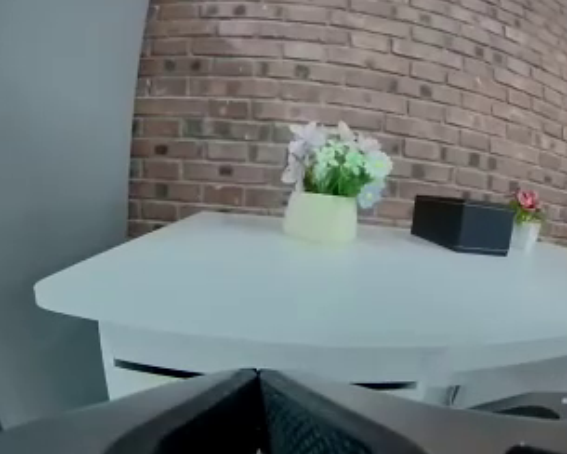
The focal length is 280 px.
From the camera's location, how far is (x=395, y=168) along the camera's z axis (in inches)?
30.22

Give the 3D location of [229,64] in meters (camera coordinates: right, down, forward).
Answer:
(-0.143, -0.447, 0.701)

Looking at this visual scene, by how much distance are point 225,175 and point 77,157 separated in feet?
1.25

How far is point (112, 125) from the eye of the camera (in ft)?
1.82

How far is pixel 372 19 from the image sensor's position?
69.9cm

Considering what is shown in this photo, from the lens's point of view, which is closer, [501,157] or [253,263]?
[253,263]

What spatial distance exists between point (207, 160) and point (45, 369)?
0.60m

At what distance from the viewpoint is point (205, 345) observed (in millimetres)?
228

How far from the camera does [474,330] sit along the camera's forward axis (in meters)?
0.18

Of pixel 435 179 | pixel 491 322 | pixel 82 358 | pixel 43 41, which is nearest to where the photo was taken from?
pixel 491 322

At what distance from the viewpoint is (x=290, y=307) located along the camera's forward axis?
20.3cm

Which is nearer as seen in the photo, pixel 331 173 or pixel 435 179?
pixel 331 173

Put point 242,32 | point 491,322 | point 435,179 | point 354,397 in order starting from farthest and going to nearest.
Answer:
1. point 435,179
2. point 242,32
3. point 491,322
4. point 354,397

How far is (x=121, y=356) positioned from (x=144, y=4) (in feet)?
2.68

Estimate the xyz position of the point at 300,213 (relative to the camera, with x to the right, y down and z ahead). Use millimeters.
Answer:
(28, -23, 463)

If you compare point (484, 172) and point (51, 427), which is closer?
point (51, 427)

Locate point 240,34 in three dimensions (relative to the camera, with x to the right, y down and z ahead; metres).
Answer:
(-0.113, -0.536, 0.689)

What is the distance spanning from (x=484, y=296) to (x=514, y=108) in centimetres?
88.8

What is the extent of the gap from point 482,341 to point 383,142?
675 millimetres

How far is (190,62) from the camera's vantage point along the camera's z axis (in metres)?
0.69

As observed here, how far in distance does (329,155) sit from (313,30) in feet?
1.80

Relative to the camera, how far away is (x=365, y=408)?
0.219ft

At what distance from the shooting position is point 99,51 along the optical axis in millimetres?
448
